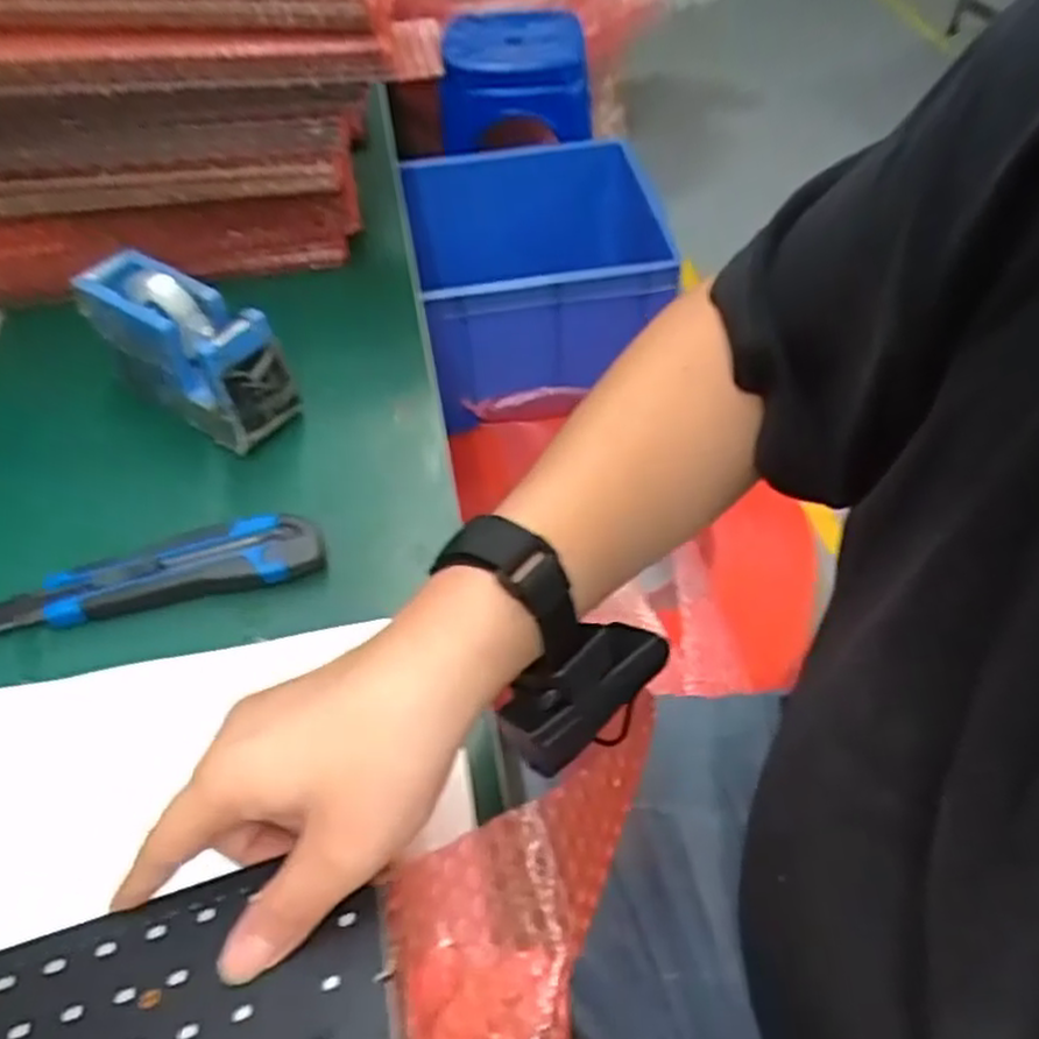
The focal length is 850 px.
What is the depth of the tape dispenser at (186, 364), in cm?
52.3
